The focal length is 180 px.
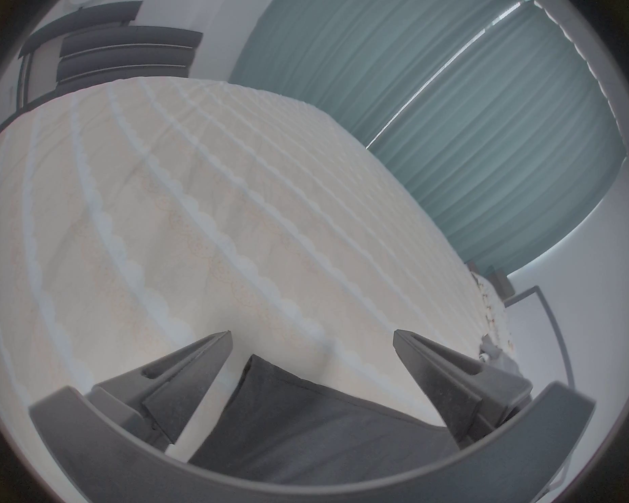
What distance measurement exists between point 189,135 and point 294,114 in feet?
1.59

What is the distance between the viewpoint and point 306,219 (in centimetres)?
24.3

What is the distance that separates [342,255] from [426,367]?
19.2 centimetres

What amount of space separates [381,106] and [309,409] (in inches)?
61.63

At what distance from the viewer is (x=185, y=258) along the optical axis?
0.413ft

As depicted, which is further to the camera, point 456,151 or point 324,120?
point 456,151

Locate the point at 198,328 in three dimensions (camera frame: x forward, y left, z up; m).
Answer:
(0.107, 0.084, -0.057)

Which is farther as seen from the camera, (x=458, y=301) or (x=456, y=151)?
(x=456, y=151)

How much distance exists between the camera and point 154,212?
12.4 cm

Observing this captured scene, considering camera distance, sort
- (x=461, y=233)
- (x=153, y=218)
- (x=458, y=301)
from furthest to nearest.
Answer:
(x=461, y=233)
(x=458, y=301)
(x=153, y=218)

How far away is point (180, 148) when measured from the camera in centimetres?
17.5

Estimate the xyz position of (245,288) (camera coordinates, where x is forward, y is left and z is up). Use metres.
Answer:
(0.145, 0.060, -0.032)

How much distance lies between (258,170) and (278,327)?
0.21m

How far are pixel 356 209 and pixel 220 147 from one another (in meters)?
0.27

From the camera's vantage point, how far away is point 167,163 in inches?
6.05

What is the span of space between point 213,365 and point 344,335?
0.14m

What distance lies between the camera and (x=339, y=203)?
0.33 meters

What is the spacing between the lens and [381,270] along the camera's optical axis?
287 millimetres

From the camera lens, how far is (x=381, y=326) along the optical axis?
218mm

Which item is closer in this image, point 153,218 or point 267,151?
point 153,218

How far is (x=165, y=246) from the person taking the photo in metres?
0.12

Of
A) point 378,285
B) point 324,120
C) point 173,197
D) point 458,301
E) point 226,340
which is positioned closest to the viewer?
point 226,340

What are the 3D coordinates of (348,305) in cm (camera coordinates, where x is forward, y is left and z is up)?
(20.4, -4.1, -6.5)
